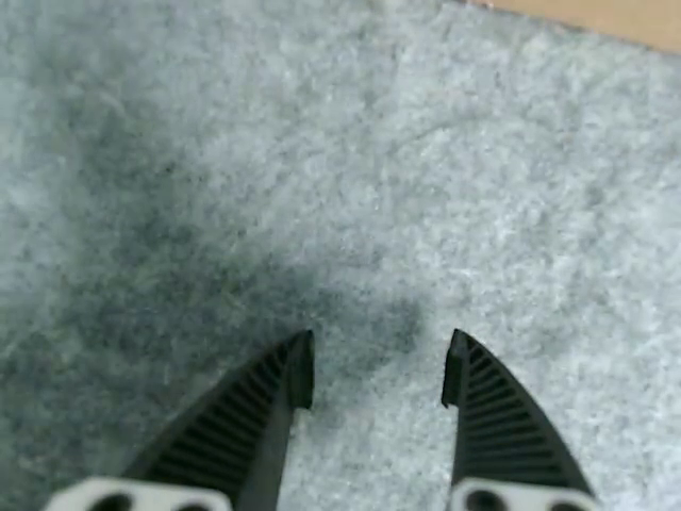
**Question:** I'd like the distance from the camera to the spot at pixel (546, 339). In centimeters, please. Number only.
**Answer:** 13.6

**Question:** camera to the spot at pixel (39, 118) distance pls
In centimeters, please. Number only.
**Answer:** 13.9

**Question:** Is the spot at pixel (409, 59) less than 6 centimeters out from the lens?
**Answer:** no

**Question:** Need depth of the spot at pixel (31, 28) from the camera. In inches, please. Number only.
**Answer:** 5.6

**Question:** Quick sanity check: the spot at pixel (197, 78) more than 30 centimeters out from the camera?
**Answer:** no

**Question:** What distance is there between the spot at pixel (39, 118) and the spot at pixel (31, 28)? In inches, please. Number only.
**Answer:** 1.1

